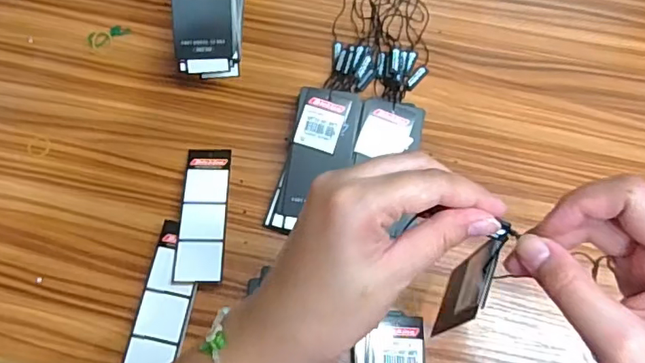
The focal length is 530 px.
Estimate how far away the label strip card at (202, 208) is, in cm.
42.8
